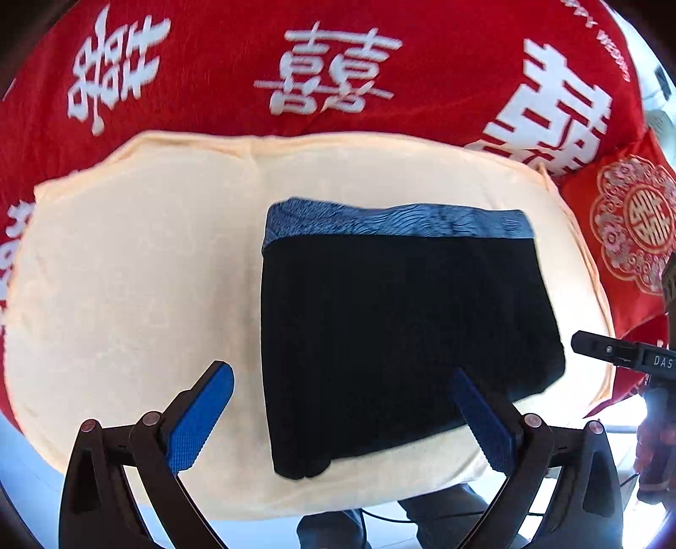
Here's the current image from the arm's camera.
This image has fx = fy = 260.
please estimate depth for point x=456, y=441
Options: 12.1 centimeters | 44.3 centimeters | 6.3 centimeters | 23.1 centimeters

23.1 centimeters

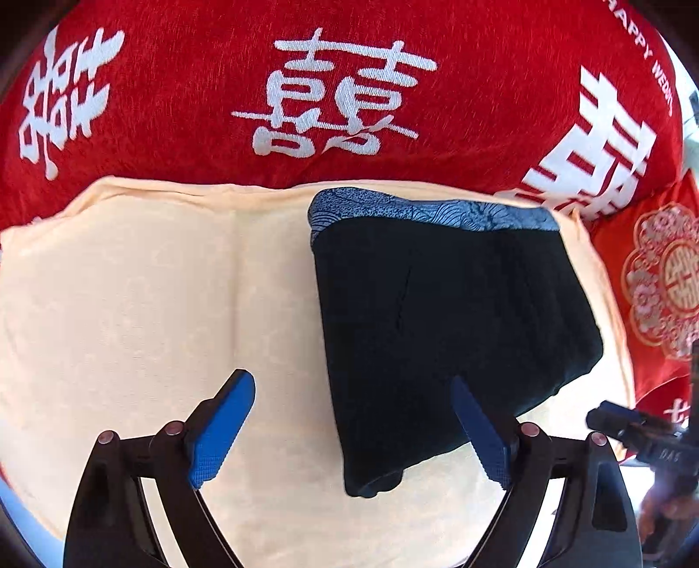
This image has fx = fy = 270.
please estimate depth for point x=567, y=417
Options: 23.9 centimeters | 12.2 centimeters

23.9 centimeters

